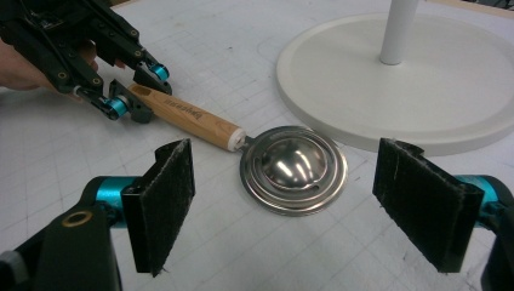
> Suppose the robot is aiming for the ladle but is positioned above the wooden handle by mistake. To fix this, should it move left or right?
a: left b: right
b
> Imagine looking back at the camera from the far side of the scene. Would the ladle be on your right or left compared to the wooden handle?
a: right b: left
b
